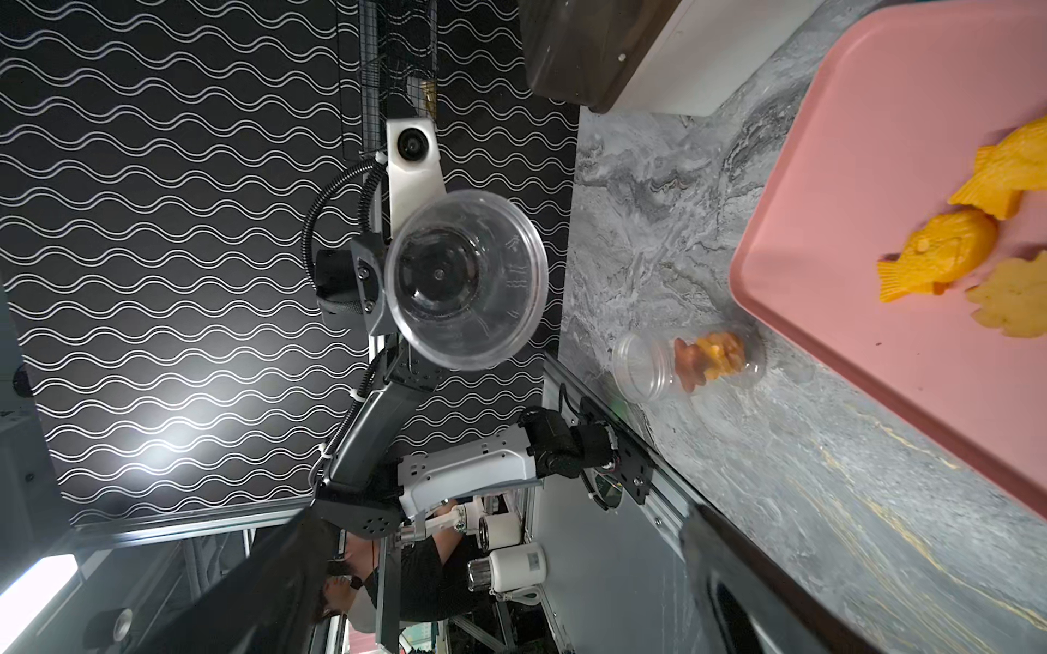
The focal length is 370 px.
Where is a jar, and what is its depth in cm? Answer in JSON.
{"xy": [663, 362], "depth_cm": 31.8}
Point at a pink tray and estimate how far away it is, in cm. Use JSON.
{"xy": [932, 78], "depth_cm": 23.4}
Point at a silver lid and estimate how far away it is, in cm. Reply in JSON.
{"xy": [481, 564], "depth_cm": 88.5}
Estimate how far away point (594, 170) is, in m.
0.65
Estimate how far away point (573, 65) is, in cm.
31.6
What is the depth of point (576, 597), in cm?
73.7
